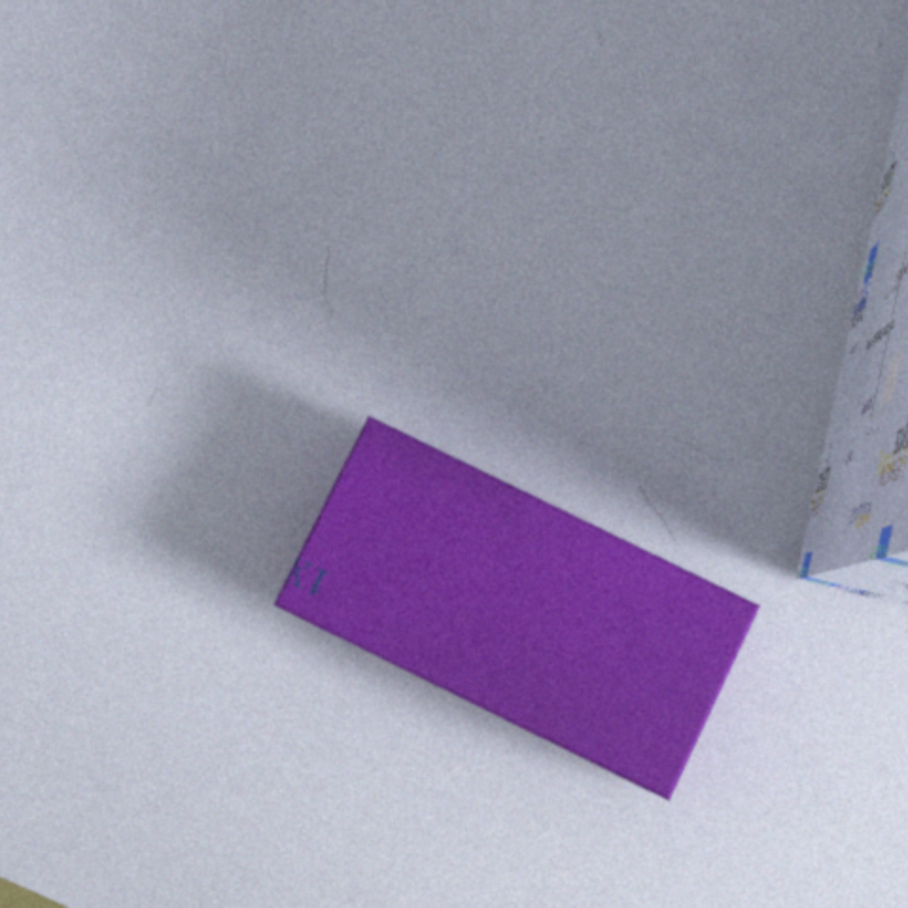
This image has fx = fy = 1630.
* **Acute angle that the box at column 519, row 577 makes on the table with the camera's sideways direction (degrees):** 26°
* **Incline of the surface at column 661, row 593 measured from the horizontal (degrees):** 0°
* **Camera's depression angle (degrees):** 83°
